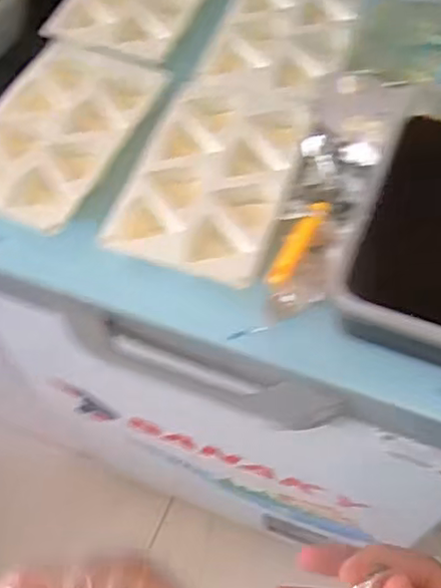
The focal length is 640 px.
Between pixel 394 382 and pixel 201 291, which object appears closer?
pixel 394 382

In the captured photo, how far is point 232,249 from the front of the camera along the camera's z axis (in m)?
0.589

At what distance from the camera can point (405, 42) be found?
2.171 feet

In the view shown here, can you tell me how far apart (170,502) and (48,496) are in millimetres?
267

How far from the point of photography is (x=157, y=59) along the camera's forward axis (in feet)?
2.321

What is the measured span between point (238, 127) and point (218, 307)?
0.196 metres

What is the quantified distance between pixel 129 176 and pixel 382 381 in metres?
0.305

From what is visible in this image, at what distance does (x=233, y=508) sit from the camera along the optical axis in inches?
46.72

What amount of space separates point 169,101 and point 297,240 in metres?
0.218

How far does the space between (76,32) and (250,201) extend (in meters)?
0.305

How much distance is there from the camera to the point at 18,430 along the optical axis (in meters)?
1.372

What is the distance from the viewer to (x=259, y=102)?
68.2 cm

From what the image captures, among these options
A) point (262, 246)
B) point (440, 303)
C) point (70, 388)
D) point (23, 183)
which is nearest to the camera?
point (262, 246)

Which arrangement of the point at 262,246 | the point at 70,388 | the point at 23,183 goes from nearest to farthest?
the point at 262,246 < the point at 23,183 < the point at 70,388

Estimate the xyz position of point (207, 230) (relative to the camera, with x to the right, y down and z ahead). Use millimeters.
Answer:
(-11, -58, 599)

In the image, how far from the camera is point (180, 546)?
4.034 ft

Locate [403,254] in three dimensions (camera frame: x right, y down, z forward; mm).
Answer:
(216, -46, 758)

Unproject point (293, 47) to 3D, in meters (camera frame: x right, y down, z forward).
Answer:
(0.080, -0.267, 0.718)

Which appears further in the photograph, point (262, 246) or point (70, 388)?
point (70, 388)

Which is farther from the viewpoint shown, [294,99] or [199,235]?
[294,99]

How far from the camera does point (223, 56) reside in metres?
0.716

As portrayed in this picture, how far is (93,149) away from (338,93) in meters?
0.249

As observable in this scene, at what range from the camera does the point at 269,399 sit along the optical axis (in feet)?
1.911
